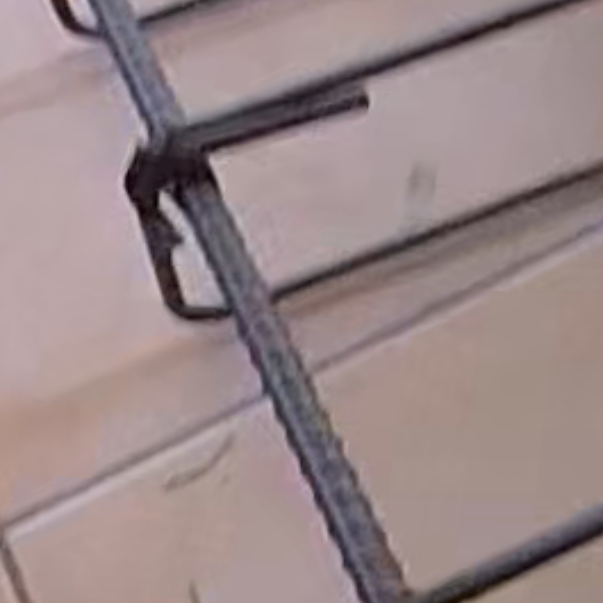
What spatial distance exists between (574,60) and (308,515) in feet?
0.786

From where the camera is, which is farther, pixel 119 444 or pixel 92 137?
pixel 92 137

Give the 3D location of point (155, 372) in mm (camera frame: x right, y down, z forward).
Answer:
(-47, 23, 457)

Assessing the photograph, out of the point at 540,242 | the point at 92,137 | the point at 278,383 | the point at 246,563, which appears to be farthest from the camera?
the point at 92,137

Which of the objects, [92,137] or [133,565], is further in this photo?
[92,137]

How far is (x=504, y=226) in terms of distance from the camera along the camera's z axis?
464 mm

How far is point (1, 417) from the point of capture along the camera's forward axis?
46.3 centimetres

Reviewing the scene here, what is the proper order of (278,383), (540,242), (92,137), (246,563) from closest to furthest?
(278,383), (246,563), (540,242), (92,137)

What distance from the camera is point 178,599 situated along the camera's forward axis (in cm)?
41.8

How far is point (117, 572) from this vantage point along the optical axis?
42.6cm

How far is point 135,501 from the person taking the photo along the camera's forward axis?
17.16 inches

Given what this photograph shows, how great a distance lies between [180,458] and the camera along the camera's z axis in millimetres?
440

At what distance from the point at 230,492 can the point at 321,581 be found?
0.041 metres

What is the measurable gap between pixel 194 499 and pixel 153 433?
0.094 ft

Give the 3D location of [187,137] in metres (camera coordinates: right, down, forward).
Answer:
(-0.032, -0.046, 0.385)

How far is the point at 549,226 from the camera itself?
18.21 inches

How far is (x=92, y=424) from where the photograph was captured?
0.455 meters

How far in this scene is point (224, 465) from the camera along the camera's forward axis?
0.434 m

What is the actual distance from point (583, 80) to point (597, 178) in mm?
103

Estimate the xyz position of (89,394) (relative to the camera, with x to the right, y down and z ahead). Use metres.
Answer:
(-0.069, 0.030, 0.461)

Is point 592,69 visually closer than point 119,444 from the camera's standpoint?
No

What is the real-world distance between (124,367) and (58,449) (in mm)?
34

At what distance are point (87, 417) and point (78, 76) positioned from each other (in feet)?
0.509
